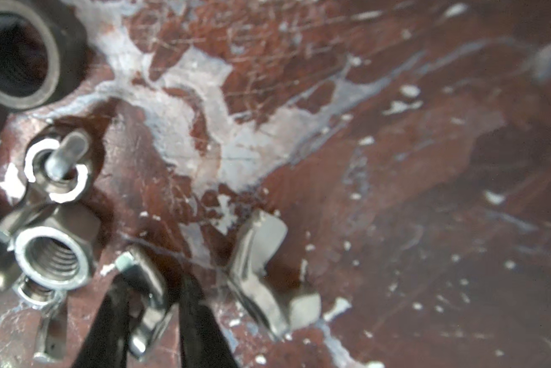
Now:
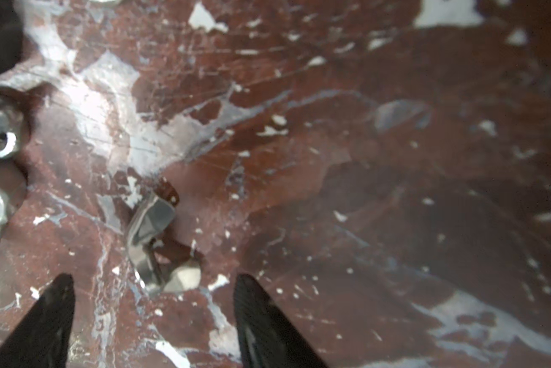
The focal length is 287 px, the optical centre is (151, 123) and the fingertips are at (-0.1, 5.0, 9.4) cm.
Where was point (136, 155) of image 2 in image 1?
[229, 167]
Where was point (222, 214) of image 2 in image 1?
[339, 221]
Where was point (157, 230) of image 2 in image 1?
[267, 255]
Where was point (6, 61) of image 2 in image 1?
[69, 81]
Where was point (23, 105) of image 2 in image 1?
[89, 132]
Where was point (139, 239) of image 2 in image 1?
[248, 271]
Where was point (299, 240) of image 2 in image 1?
[442, 237]
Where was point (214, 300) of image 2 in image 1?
[333, 332]
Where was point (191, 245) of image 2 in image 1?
[301, 268]
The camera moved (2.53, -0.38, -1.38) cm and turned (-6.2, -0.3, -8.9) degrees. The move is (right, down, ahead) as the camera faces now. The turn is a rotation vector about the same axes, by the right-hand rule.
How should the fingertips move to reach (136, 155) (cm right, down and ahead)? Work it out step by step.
Match in image 1: (229, 167)
Lens distortion: small
With the camera's turn undone = (229, 167) rotated by (6.2, 0.3, 8.9) degrees = (224, 147)
Parallax in x = 224 - 136 = 88 px
Pixels from centre = 224 - 151 = 73 px
Depth = (focal length * move right - pixels from centre * move ahead) / parallax = (287 * 2.53 - 73 * (-1.38)) / 88 = (726.11 - (-100.74)) / 88 = 826.85 / 88 = 9.4 cm
Right of the camera = (x - centre x) * depth / focal length = (136 - 151) * 9.4 / 287 = -0.5 cm
Down from the camera = (y - centre y) * depth / focal length = (155 - 123) * 9.4 / 287 = 1.0 cm
From the fingertips = (right, down, depth) - fingertips = (-0.5, 1.0, 9.4) - (-0.1, 5.0, 9.4) = (-0.4, -4.0, 0.0) cm
Between the fingers? no
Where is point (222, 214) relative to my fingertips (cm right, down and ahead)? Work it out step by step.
Match in image 1: (339, 221)
Lens distortion: small
With the camera's turn undone = (339, 221) rotated by (6.2, 0.3, 8.9) degrees = (320, 215)
Parallax in x = 320 - 222 = 98 px
Pixels from centre = 320 - 151 = 169 px
Depth = (focal length * move right - pixels from centre * move ahead) / parallax = (287 * 2.53 - 169 * (-1.38)) / 98 = (726.11 - (-233.22)) / 98 = 959.33 / 98 = 9.8 cm
Right of the camera ≈ 2.4 cm
Down from the camera ≈ 2.9 cm
From the fingertips = (right, down, depth) - fingertips = (2.4, 2.9, 9.8) - (-0.1, 5.0, 9.4) = (2.5, -2.1, 0.4) cm
Between the fingers? maybe
